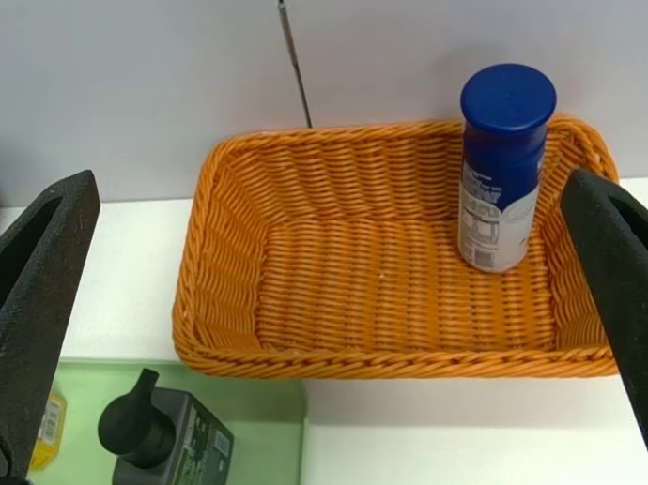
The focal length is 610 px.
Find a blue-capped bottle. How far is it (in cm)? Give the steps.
Location: (506, 100)
Edges: (462, 167), (540, 168)
Span in the image = sqrt((540 - 462)^2 + (168 - 167)^2) = 78 px
True span: about 4.3 cm
Distance = focal length * true span / span in the image = 610 * 4.3 / 78 = 33.6 cm
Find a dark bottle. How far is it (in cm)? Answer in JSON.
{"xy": [163, 433], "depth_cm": 33.4}
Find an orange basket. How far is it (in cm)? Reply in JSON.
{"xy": [331, 288], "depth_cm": 48.7}
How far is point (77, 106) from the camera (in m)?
0.487
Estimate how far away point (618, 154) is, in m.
0.482
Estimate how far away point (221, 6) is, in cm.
39.3
